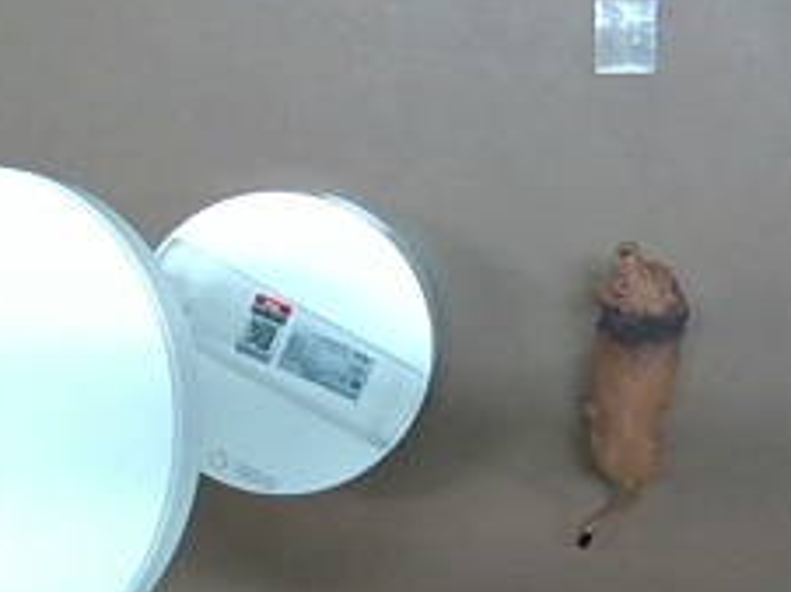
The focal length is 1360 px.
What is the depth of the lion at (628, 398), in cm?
51.6
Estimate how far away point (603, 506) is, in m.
0.56
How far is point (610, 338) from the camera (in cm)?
49.3
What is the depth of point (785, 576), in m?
0.56
